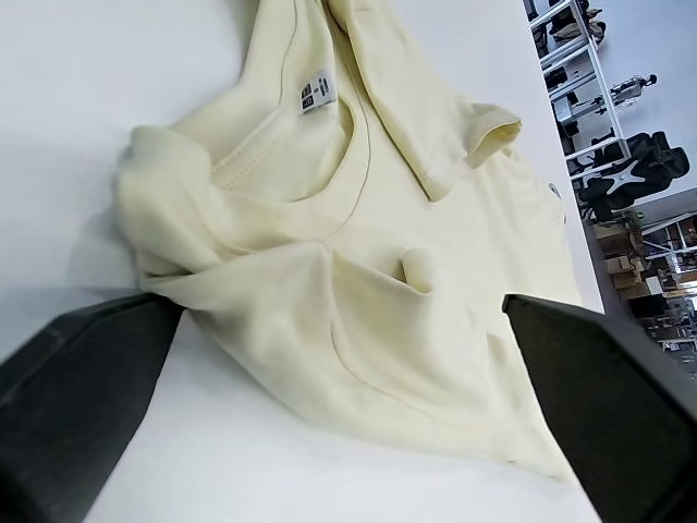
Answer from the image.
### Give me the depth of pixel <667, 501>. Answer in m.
0.047 metres

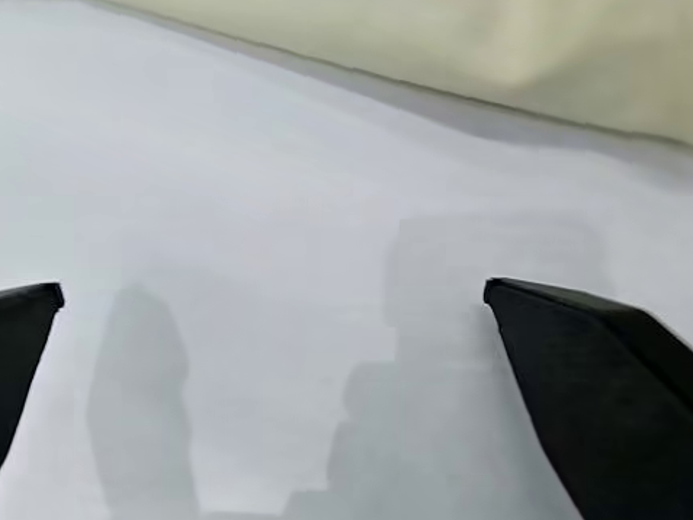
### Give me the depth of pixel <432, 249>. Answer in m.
0.120 metres

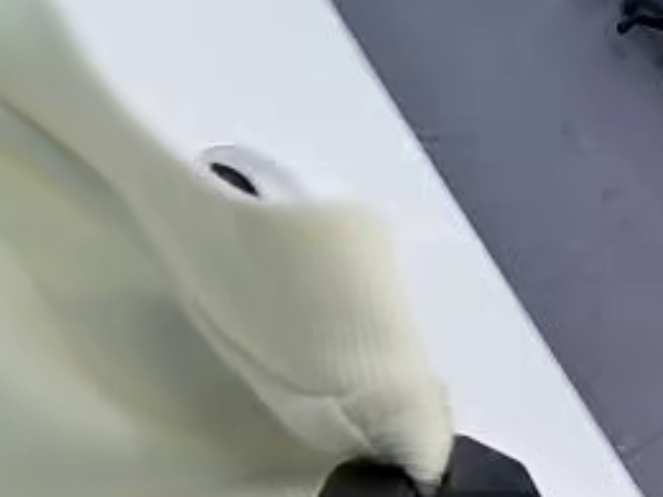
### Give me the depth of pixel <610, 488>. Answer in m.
0.367 metres

